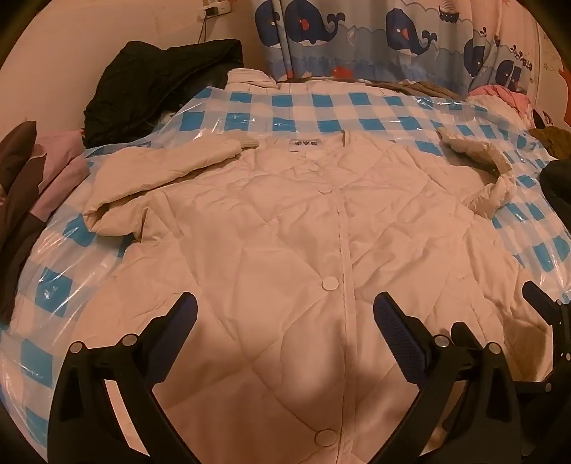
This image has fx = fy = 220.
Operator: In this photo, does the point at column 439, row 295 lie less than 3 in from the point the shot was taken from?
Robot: nope
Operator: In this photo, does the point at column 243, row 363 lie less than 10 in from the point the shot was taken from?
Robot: yep
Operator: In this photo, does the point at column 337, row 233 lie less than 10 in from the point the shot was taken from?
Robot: yep
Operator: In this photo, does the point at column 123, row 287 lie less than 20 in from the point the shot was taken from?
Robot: yep
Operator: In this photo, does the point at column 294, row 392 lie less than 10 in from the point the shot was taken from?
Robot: yep
